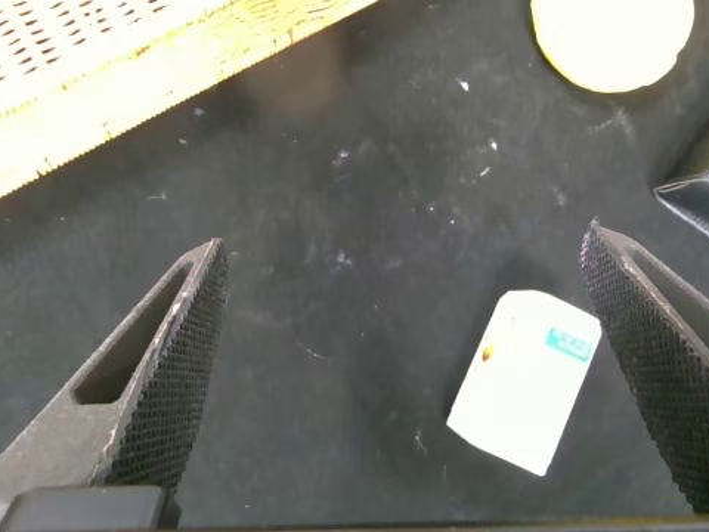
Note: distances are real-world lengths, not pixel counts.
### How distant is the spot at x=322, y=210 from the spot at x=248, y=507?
around 15.7 centimeters

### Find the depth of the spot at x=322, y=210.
around 25.5 centimeters

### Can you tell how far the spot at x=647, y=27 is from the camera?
around 23.5 centimeters

